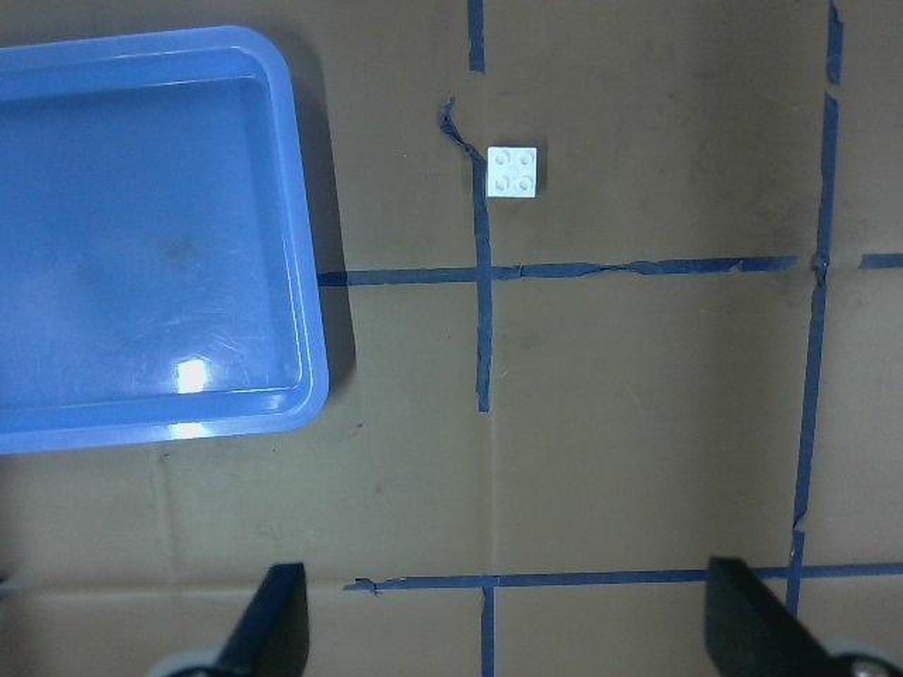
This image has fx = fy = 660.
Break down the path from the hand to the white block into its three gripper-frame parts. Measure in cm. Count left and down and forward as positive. [-2.5, -14.0, 28.6]
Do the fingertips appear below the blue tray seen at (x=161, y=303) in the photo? yes
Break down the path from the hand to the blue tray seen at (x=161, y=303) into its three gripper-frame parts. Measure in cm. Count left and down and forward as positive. [22.1, -4.8, 31.3]
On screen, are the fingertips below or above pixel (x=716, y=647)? above
